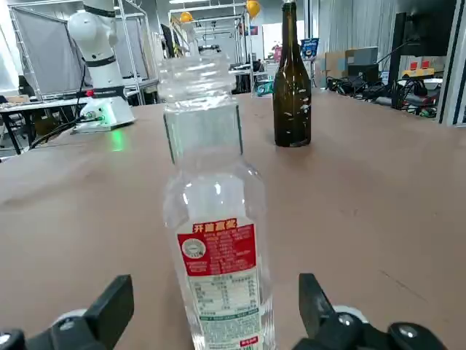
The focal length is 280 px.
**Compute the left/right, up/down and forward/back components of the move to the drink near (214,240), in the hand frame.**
0.2 cm left; 2.1 cm up; 0.5 cm back

